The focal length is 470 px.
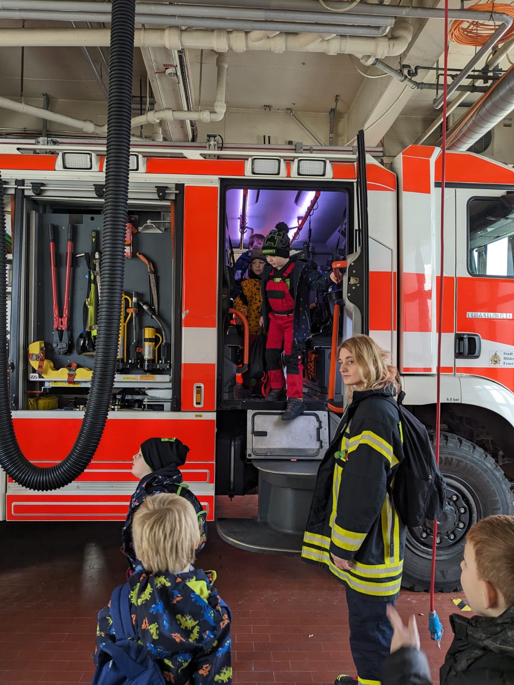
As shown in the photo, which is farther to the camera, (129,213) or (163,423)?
(129,213)

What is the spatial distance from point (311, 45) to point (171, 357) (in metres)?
3.27

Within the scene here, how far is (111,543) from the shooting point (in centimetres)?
425

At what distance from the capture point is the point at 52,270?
3793 mm

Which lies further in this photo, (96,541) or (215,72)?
(215,72)

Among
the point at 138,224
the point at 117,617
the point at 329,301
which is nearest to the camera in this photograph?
the point at 117,617

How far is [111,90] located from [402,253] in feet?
7.36

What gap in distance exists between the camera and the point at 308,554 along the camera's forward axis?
7.69 feet

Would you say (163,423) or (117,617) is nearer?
(117,617)

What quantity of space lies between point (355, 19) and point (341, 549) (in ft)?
13.7

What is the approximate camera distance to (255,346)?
4.73 m

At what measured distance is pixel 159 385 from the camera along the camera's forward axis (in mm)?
3811

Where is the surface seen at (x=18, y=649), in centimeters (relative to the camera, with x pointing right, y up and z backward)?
(-139, -180, -274)

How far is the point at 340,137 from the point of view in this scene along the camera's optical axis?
832cm

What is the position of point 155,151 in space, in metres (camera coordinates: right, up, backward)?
(-0.76, 1.44, -3.54)

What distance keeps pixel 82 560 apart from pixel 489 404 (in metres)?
3.48

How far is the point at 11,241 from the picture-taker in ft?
12.0

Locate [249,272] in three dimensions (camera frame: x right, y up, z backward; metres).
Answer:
(-0.09, 0.79, -5.34)

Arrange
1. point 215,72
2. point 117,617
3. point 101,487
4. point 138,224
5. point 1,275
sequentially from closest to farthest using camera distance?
point 117,617 → point 1,275 → point 101,487 → point 138,224 → point 215,72

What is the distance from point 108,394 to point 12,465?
848mm

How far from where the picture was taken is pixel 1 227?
2.79m

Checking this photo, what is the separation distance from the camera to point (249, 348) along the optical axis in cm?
486

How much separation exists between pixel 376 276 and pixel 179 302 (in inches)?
58.5
